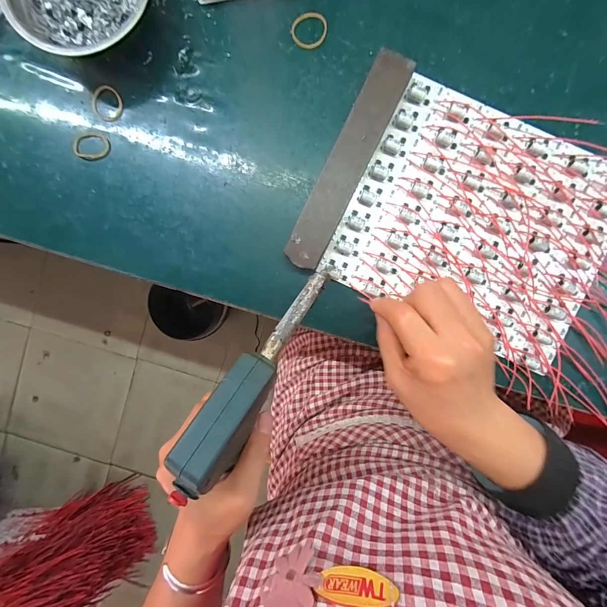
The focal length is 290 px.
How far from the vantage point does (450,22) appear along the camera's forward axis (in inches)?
10.61

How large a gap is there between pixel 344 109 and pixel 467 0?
0.147m

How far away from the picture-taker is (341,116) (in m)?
0.276

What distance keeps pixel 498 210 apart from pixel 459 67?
13.7 centimetres

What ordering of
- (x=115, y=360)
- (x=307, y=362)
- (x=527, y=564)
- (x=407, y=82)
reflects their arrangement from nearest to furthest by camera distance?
(x=527, y=564)
(x=407, y=82)
(x=307, y=362)
(x=115, y=360)

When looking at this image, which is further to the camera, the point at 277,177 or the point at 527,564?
the point at 277,177

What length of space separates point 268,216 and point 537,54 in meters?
0.289

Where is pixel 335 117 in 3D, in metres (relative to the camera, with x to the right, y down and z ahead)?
(0.030, -0.175, 0.276)

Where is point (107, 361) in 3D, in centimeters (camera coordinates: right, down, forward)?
(-72.0, 21.5, 108.2)

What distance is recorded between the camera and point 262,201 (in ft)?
0.925

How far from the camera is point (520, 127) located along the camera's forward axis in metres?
0.273

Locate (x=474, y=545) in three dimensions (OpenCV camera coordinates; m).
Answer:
(0.105, 0.150, 0.182)

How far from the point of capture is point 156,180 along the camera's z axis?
0.283 m

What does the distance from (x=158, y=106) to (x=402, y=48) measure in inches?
9.21

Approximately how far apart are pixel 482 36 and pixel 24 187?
0.451m

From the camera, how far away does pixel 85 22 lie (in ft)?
0.884

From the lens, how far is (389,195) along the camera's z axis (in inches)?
10.93

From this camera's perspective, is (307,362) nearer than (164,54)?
No

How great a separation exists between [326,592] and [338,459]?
0.153 metres

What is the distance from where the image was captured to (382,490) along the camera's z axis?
0.751ft

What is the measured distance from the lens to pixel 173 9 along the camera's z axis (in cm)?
27.5

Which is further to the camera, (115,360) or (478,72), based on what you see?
(115,360)

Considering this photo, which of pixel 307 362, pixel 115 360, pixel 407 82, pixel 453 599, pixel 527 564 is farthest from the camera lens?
pixel 115 360
